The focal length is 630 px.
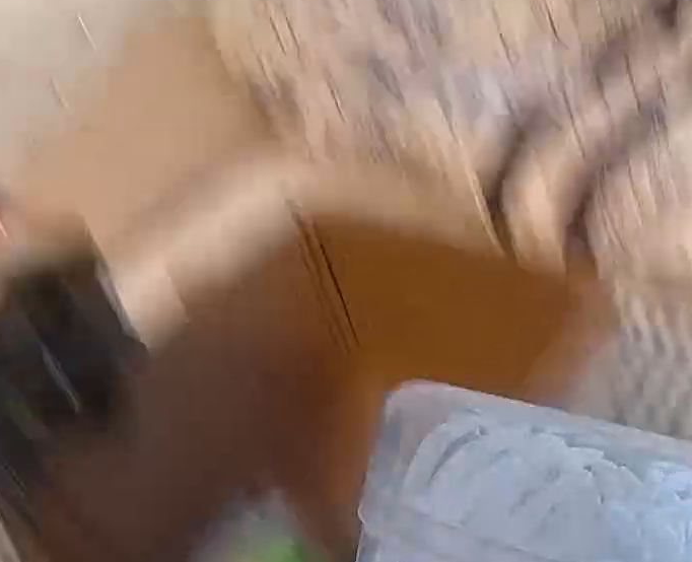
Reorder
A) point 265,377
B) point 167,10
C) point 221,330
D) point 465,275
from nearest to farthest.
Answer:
point 465,275 → point 221,330 → point 265,377 → point 167,10

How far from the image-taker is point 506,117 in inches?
22.27

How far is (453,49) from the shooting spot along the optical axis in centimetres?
71.3

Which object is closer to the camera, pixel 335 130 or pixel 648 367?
pixel 648 367

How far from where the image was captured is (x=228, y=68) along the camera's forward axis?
823 mm

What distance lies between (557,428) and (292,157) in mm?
756

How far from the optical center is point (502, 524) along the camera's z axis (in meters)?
0.068

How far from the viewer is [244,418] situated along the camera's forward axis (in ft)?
1.343

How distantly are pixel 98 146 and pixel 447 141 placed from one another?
0.549 metres

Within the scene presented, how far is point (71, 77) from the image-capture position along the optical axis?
1075 millimetres

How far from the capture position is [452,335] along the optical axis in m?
0.351

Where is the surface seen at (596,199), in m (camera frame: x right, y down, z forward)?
(0.198, -0.072, 0.482)

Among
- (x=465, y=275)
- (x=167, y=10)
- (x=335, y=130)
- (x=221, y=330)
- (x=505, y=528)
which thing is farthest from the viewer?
(x=167, y=10)

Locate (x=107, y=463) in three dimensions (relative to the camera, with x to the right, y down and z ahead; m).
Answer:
(-0.142, 0.093, 0.332)

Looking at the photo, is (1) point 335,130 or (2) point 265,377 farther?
(1) point 335,130

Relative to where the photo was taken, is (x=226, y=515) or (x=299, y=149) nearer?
(x=226, y=515)

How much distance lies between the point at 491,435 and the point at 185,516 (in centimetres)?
35.6

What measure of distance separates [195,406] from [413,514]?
32.3 cm

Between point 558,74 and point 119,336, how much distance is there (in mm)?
537

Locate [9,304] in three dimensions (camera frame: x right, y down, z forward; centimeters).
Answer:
(-12.3, 0.1, 20.3)

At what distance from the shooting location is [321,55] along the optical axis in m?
0.744

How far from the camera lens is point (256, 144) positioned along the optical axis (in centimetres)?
87.6

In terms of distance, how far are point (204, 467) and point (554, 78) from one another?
49.1cm
